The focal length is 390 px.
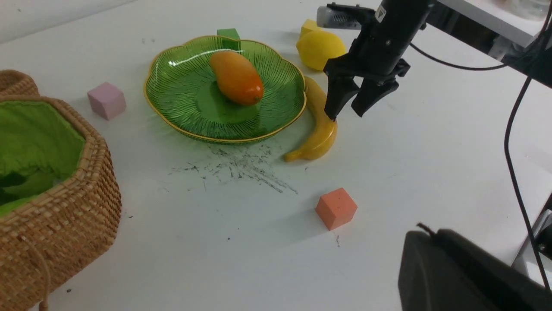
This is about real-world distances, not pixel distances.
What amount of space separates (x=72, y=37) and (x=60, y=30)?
0.033 meters

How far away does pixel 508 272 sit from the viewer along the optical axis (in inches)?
3.48

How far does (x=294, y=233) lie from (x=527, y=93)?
62.8 centimetres

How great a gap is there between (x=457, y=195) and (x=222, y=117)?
37.6 cm

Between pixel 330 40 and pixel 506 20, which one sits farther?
pixel 506 20

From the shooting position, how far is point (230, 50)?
25.28 inches

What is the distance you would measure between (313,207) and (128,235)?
23.9 centimetres

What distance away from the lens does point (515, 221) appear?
572 millimetres

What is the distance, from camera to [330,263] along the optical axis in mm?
486

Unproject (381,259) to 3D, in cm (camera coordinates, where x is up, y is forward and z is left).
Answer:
(-12.8, 50.1, -13.1)

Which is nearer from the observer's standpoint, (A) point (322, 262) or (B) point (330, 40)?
(A) point (322, 262)

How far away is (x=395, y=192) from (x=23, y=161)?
0.487 metres

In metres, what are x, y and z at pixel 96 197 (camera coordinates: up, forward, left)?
(-0.035, 0.377, 0.176)

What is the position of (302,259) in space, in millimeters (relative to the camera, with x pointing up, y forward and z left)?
(-123, 483, -29)

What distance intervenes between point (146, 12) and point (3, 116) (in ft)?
1.494

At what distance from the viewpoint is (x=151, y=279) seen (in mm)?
434

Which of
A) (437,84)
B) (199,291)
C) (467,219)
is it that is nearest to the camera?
(199,291)

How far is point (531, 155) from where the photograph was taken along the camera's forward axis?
676 mm

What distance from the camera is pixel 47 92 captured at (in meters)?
0.600

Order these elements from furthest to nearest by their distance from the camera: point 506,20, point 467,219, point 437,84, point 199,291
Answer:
point 506,20
point 437,84
point 467,219
point 199,291

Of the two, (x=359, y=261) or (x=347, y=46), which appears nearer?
(x=359, y=261)

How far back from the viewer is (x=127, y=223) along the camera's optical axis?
1.558 ft

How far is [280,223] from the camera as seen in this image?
1.684 feet
